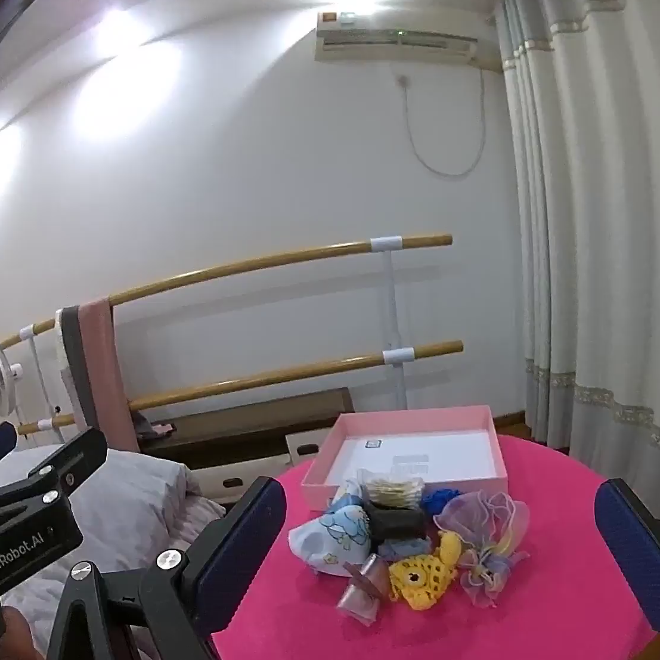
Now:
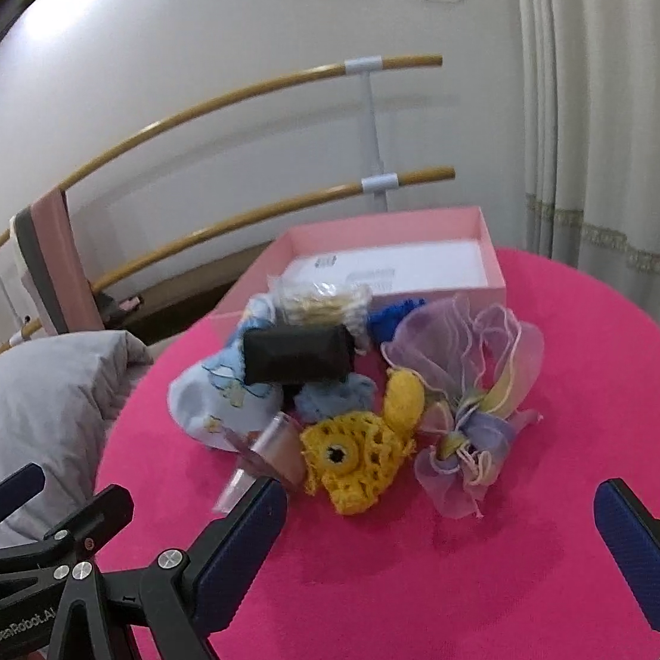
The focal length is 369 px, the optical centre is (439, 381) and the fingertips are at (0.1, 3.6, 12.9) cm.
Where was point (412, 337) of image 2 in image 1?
[453, 513]
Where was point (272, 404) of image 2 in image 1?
[366, 548]
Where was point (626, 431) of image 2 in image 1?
[584, 559]
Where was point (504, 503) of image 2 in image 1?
[509, 600]
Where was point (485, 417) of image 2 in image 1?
[496, 556]
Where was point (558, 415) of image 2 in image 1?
[540, 551]
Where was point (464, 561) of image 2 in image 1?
[487, 631]
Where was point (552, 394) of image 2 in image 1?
[536, 540]
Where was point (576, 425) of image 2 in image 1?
[552, 557]
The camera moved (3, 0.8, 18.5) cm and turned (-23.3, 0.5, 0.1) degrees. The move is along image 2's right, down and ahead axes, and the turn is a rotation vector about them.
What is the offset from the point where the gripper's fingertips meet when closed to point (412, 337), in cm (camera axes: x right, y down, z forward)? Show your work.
Match in image 1: (453, 513)
Lens distortion: small
With the camera's turn undone = (453, 513) rotated by (23.3, -0.5, -0.1) degrees = (449, 358)
Disparity in x = 449 - 412 = 37 px
Pixels from centre = 449 - 439 = 10 px
Depth = (focal length * move right - pixels from centre * move ahead) / disparity = (369 * 3 - 10 * 18.5) / 37 = (1107 - 185) / 37 = 922 / 37 = 24.9 cm
Right of the camera = (x - centre x) * depth / focal length = (412 - 439) * 24.9 / 369 = -1.8 cm
Down from the camera = (y - centre y) * depth / focal length = (337 - 381) * 24.9 / 369 = -3.0 cm
Offset = (right, down, depth) - fingertips = (-1.8, -3.0, 24.9) - (0.1, 3.6, 12.9) = (-1.9, -6.6, 12.0) cm
Between the fingers? no
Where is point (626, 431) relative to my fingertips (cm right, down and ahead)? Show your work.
Match in image 1: (584, 559)
Lens distortion: too large to triangulate
Depth by eye: about 23.7 cm
Right of the camera: about 13.3 cm
Down from the camera: about 3.6 cm
Offset = (right, down, depth) - fingertips = (13.3, 3.6, 23.7) - (0.1, 3.6, 12.9) = (13.2, 0.0, 10.8) cm
Between the fingers? no
